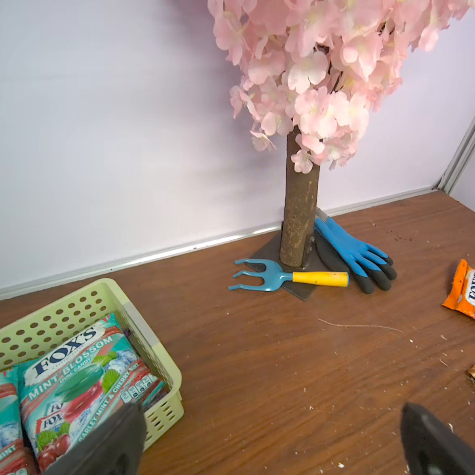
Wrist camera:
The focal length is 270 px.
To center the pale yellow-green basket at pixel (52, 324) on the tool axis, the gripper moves 29 cm to the left and 15 cm down.
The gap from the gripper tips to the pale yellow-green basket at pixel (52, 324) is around 39 cm.
